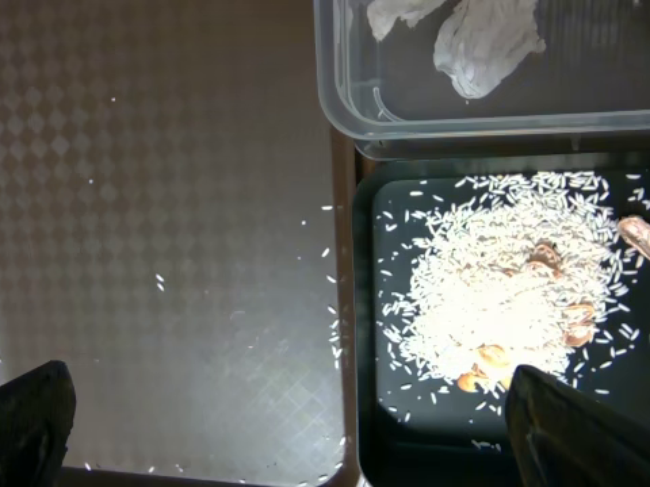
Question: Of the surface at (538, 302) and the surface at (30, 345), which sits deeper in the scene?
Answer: The surface at (30, 345).

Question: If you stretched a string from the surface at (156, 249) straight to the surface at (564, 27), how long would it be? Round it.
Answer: 27 centimeters.

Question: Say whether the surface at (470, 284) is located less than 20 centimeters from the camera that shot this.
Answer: Nope.

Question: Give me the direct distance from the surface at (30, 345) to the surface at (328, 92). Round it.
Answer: 30 centimeters.

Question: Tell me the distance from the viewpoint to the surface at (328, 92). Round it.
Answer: 16 centimeters.

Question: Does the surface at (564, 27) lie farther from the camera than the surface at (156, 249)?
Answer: Nope.

